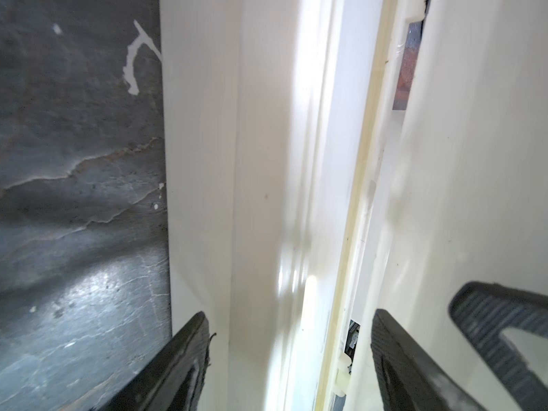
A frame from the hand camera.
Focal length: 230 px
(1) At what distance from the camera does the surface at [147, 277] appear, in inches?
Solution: 4.8 inches
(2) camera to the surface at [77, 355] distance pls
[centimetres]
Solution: 10.6 centimetres
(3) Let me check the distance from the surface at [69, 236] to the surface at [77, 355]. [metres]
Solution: 0.051 metres
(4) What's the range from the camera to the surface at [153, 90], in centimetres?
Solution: 10.1 centimetres
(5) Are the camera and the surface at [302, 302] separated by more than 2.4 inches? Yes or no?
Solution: yes
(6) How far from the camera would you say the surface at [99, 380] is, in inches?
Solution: 4.6 inches
